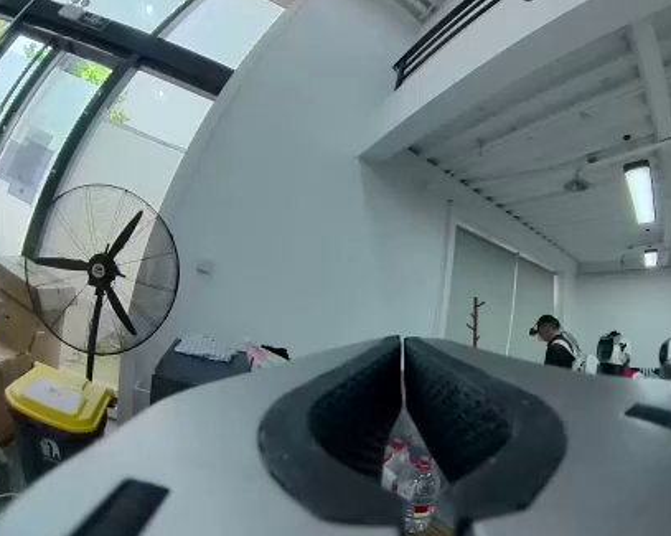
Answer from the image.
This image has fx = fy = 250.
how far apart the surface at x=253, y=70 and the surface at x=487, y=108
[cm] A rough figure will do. 210 cm.
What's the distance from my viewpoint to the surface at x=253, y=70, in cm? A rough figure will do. 182 cm.
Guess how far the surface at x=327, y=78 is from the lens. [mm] 2087 mm.
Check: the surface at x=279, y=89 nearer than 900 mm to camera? No.
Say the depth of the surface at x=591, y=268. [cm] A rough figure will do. 381 cm.
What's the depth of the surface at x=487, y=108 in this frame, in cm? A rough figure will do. 146 cm.
